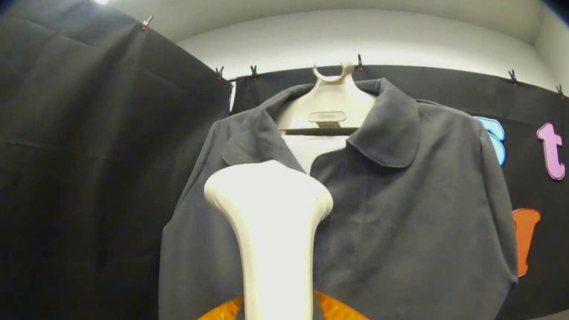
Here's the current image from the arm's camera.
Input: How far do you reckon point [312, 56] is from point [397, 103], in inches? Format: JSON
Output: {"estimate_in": 53}
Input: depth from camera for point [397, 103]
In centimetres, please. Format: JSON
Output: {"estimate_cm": 26}
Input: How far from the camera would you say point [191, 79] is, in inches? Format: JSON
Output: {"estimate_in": 45}
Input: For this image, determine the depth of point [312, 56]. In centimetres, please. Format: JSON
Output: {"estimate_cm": 142}
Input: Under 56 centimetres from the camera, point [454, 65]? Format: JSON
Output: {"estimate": false}
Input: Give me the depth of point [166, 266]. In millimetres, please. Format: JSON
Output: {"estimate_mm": 271}
